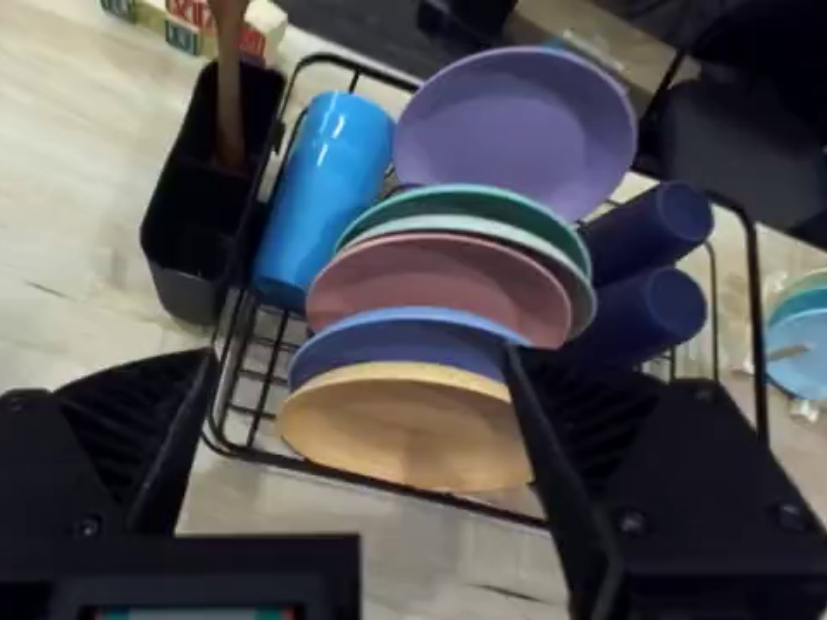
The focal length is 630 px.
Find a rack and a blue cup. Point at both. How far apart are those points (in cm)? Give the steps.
Rack: at (261, 334), depth ≈ 48.2 cm
Blue cup: at (340, 154), depth ≈ 44.6 cm
Difference in the image plane ≈ 14.4 cm
Depth difference = 48.2 - 44.6 = 3.6 cm
Distance = sqrt(difference in the image plane^2 + depth difference^2) = sqrt(14.4^2 + 3.6^2) = 14.8 cm
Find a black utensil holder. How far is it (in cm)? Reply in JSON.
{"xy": [198, 224], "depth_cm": 46.6}
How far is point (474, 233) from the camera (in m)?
0.359
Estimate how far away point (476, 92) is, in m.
0.452
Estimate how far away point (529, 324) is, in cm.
43.1
